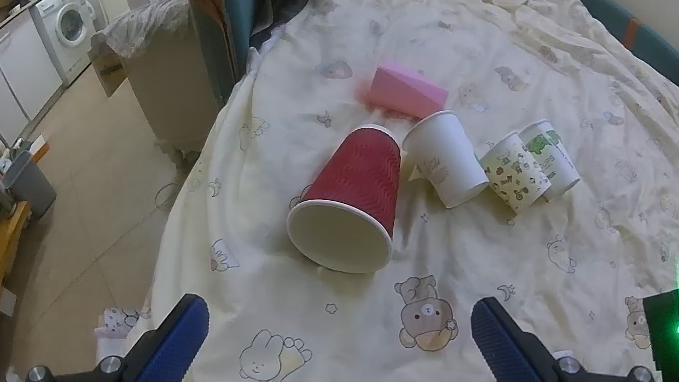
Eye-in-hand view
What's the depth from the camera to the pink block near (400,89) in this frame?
14.3 inches.
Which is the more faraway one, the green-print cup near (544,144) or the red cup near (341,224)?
The green-print cup.
